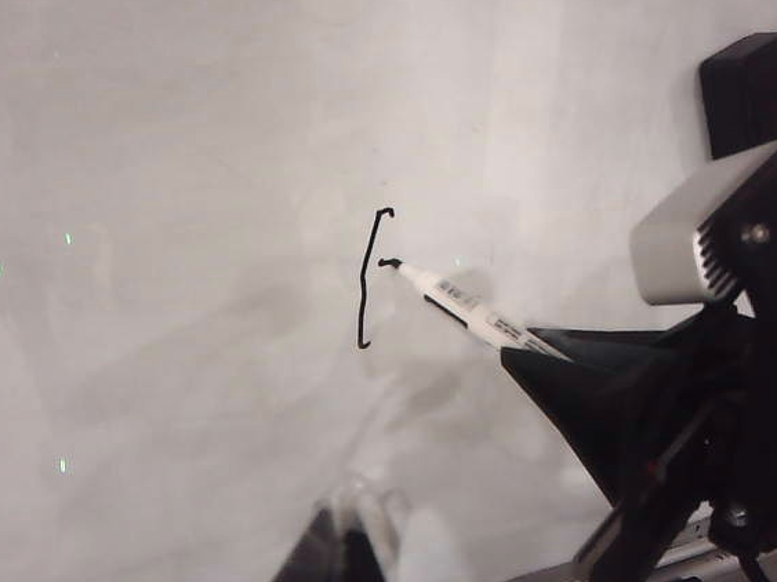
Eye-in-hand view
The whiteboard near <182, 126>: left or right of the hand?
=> left
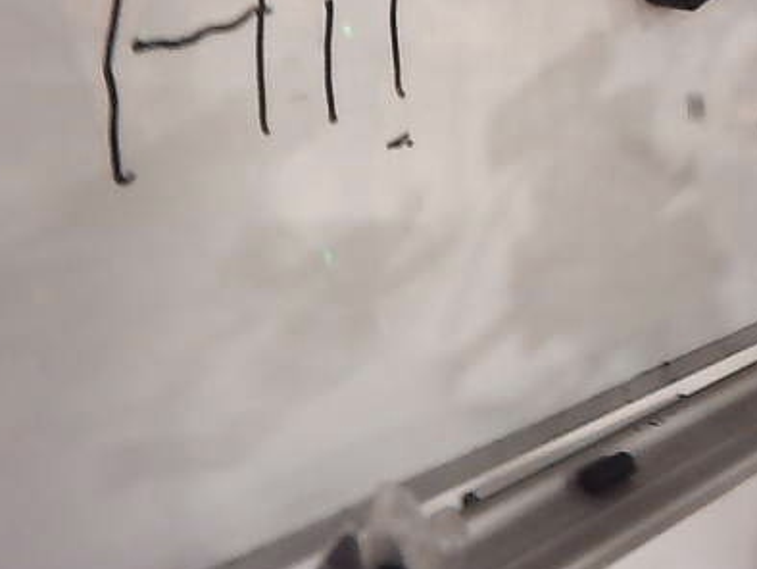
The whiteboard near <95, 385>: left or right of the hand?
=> left
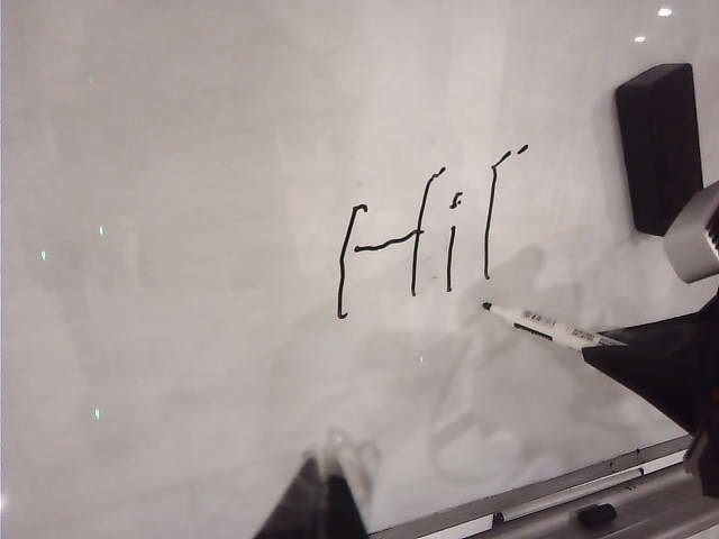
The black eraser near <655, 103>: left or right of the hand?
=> right
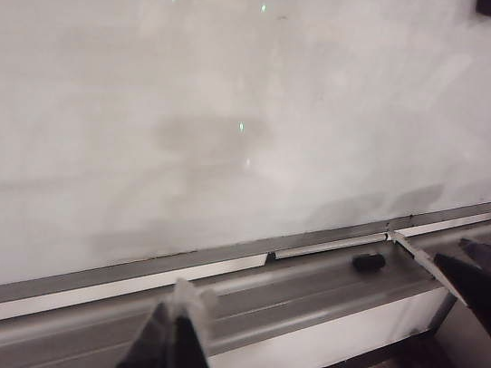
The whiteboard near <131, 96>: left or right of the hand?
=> left
